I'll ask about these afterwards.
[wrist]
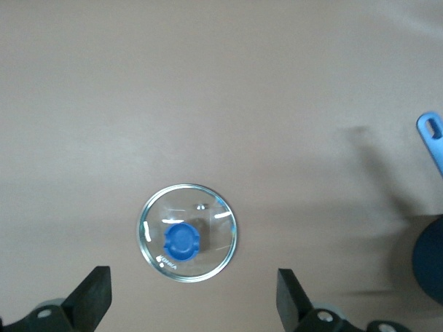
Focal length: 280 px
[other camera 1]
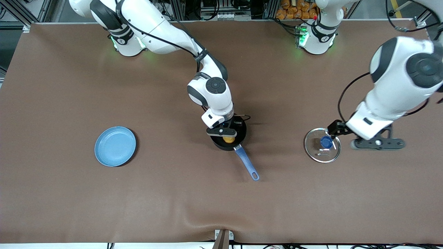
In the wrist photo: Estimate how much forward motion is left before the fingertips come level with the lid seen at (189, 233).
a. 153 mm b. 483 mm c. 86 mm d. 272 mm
d.
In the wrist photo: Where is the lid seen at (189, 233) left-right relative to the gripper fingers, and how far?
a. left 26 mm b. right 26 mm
a.
